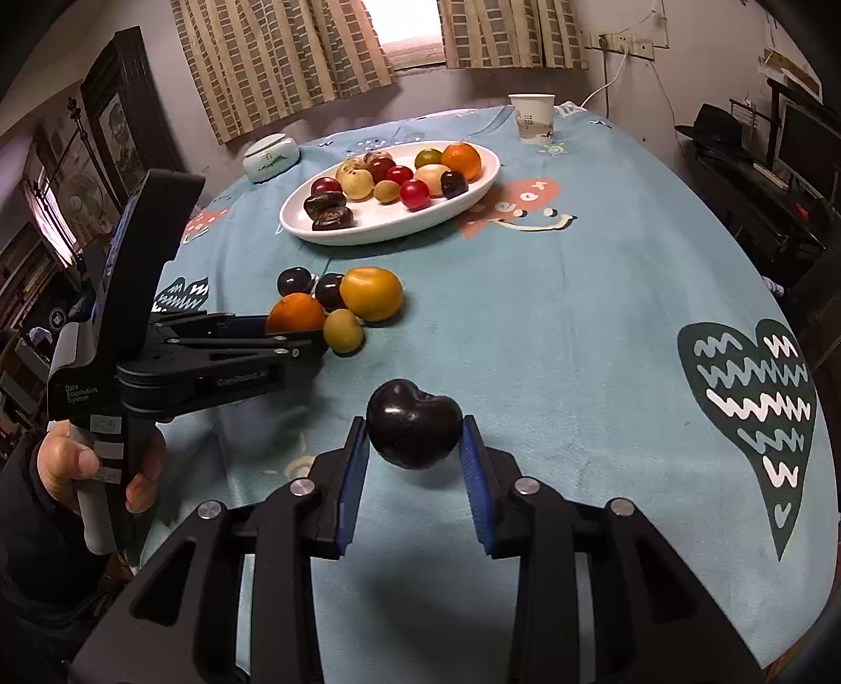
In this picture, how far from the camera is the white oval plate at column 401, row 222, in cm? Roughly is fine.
about 25 cm
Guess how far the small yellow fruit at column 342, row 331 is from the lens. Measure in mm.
about 201 mm
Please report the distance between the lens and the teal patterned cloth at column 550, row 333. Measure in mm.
about 181 mm
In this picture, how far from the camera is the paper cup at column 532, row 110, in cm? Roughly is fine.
about 36 cm
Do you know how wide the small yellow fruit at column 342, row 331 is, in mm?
about 25 mm
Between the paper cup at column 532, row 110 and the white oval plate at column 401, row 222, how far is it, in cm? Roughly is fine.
about 32 cm
